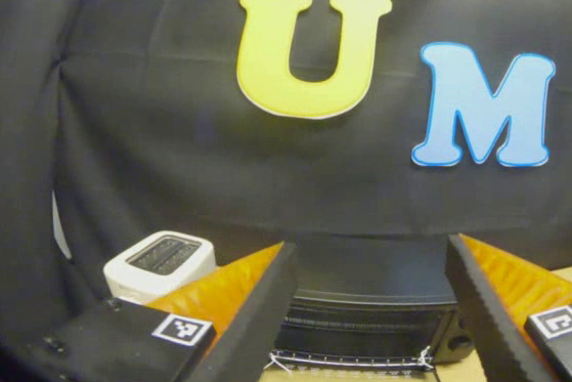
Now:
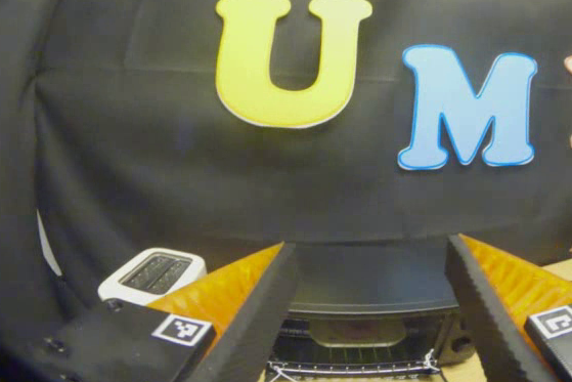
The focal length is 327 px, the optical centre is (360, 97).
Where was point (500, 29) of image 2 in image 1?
[520, 29]
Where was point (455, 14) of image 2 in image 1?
[475, 13]
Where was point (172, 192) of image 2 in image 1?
[187, 177]
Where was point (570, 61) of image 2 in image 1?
out of view
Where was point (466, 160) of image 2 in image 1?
[479, 159]
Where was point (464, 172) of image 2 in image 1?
[477, 171]
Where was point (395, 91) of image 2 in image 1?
[412, 87]
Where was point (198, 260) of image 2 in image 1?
[206, 245]
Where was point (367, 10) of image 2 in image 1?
[387, 7]
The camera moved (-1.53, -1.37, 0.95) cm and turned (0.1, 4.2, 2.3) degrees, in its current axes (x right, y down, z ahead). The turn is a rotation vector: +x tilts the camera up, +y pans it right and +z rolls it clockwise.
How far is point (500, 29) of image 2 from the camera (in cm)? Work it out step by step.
Same point in image 1: (520, 29)
Lens distortion: too large to triangulate
Estimated depth ≈ 77.6 cm
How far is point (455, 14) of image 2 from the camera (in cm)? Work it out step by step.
Same point in image 1: (475, 13)
Lens distortion: too large to triangulate
Estimated depth ≈ 76.0 cm
